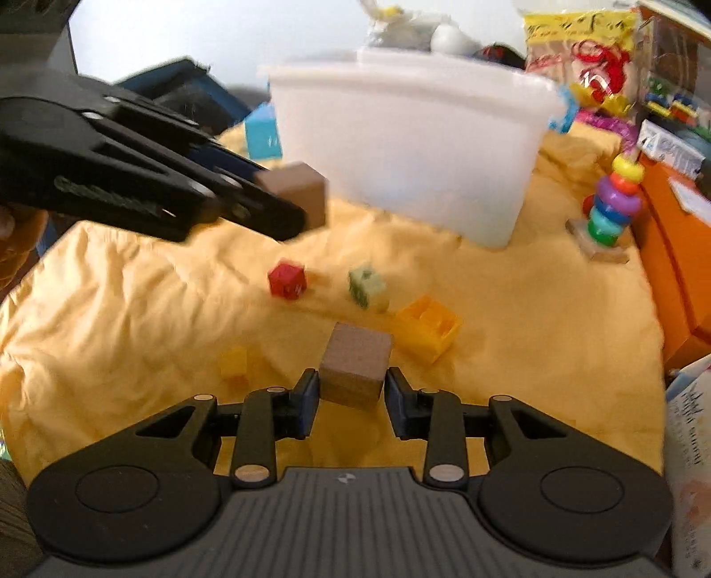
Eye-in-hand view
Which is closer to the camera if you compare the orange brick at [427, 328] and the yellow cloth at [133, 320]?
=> The orange brick, I think.
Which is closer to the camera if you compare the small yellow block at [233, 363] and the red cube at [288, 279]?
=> The small yellow block, I think.
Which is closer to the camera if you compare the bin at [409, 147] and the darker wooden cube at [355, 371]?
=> The darker wooden cube, I think.
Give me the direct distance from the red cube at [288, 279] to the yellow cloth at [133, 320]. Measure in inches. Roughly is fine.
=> Around 5 inches, point to point.
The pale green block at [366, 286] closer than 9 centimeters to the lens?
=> No.
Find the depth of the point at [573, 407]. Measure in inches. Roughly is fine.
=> About 6 inches from the camera.
